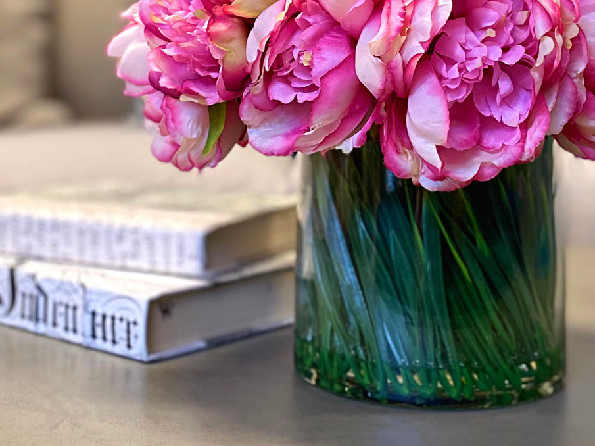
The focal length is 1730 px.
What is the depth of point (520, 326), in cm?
97.6
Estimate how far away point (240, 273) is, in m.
1.11
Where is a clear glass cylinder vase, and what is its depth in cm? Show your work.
Position in the image: (429, 284)
Edges: (300, 252), (564, 319)
Apparent size = √((564 - 300)² + (319 - 252)²) = 272 px
Actual size ≈ 15.3 cm
Distance from the camera = focal length × actual size / apparent size = 1730 × 15.3 / 272 = 97.3 cm
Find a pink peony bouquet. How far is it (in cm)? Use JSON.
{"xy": [410, 4], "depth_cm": 88.8}
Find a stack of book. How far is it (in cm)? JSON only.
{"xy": [116, 266], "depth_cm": 110.5}
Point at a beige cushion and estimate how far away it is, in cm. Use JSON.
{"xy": [8, 0], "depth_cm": 246.0}
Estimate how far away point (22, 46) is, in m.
2.45
